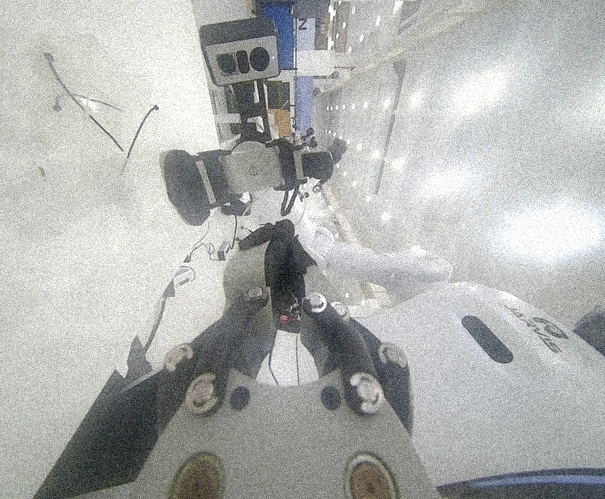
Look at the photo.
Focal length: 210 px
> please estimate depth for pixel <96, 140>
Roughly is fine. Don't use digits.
two hundred thirty-four millimetres
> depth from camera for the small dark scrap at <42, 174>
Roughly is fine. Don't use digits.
one hundred eighty-three millimetres
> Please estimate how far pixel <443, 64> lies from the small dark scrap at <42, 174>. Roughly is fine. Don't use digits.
six thousand two hundred thirteen millimetres
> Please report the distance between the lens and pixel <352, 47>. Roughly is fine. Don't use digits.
five thousand two hundred fifty-nine millimetres
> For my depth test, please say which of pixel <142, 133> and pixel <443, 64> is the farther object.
pixel <443, 64>
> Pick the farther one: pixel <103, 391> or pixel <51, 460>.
pixel <103, 391>
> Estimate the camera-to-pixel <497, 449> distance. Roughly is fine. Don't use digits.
two hundred twenty-seven millimetres
